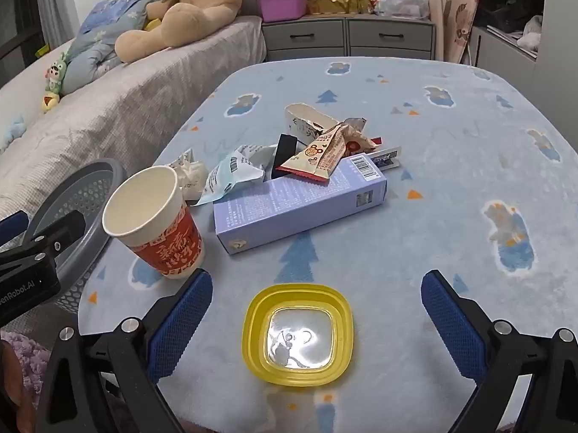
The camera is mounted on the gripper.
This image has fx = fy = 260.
(1) Need depth of the yellow lid from the camera.
Solution: 16.4 cm
(2) What's the actual width across the purple box?
Solution: 4.9 cm
(3) Looking at this picture, how long is the purple box?
Solution: 14.8 cm
(4) In terms of distance to the camera, which is greater: the small carton or the purple box?
Solution: the small carton
